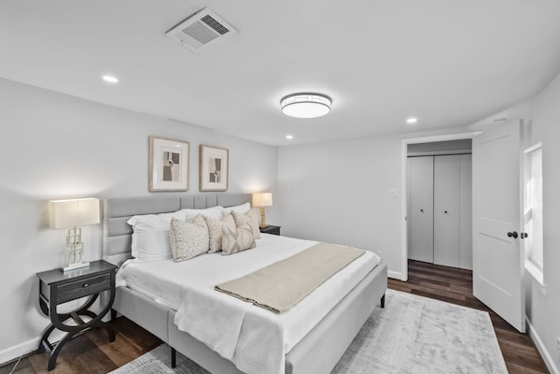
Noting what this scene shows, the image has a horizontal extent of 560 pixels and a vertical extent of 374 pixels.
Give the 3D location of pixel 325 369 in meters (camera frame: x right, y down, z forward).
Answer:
(0.31, 1.23, 1.68)

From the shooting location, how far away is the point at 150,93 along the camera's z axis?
2372 mm

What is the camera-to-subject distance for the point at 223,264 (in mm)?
2521

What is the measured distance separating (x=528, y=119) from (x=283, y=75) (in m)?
2.74

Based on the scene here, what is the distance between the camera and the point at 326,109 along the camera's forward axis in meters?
2.39

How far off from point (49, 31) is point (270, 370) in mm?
2289

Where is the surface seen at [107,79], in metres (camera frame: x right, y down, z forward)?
(-1.39, -0.87, 2.10)

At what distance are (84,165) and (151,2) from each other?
202cm

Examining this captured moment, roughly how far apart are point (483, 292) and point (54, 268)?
4.70 meters

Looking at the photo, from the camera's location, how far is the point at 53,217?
220 centimetres

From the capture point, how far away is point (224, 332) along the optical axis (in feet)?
5.42

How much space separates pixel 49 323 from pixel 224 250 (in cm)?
166

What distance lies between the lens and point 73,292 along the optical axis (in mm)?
2165

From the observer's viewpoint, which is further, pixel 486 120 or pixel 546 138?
pixel 486 120

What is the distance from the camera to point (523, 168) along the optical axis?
8.22 ft

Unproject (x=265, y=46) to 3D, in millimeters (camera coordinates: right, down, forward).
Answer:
(-87, -863, 1570)

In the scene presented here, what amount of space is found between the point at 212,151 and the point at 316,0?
2908 mm

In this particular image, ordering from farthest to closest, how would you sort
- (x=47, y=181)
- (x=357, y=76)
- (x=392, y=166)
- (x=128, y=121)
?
1. (x=392, y=166)
2. (x=128, y=121)
3. (x=47, y=181)
4. (x=357, y=76)

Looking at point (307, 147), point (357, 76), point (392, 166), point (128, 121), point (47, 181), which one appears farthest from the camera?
point (307, 147)

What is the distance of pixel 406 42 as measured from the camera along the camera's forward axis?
1.51 metres

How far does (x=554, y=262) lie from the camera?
6.08ft

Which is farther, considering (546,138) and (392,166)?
(392,166)

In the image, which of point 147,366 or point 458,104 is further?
point 458,104
